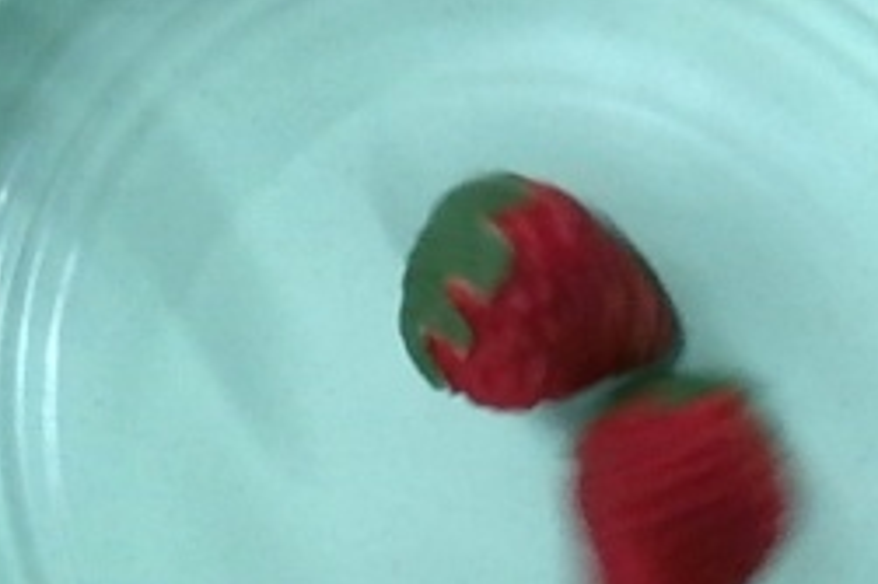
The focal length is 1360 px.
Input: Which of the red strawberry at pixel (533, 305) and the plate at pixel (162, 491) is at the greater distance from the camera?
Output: plate
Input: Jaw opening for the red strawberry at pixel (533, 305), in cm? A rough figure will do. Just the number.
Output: 3
